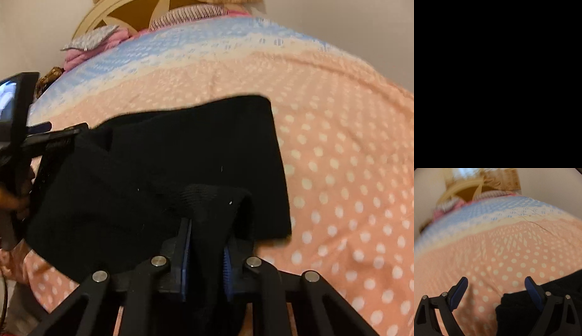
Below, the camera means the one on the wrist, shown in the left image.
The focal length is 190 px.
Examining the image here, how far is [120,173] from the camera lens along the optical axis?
0.15 meters

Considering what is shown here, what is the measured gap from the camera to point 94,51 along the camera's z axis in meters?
1.07

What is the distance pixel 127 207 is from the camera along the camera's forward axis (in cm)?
14.1

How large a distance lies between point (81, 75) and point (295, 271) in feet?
3.46

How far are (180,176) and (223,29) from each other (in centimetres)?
81.2

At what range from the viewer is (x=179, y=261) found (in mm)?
75

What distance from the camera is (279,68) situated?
283mm

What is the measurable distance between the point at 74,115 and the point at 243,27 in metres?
0.72

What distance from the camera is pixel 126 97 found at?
0.31m

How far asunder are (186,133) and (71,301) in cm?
15.2

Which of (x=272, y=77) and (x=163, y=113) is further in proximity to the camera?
(x=272, y=77)

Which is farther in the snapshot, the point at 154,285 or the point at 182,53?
the point at 182,53

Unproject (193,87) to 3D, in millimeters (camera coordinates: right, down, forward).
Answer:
(-19, -113, 257)

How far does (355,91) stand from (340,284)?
25.5 cm

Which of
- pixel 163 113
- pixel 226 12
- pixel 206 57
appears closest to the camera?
pixel 163 113

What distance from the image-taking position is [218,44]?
496mm

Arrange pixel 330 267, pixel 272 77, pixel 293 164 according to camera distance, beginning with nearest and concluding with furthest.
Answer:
pixel 330 267 → pixel 293 164 → pixel 272 77

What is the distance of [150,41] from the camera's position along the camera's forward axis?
777 mm

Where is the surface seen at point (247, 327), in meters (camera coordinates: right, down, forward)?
(0.027, 0.102, 0.091)

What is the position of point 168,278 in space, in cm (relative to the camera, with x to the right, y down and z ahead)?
(-1.5, 4.3, 6.6)

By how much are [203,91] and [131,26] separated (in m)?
1.76

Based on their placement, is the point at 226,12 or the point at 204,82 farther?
the point at 226,12

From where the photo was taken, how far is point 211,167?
152mm
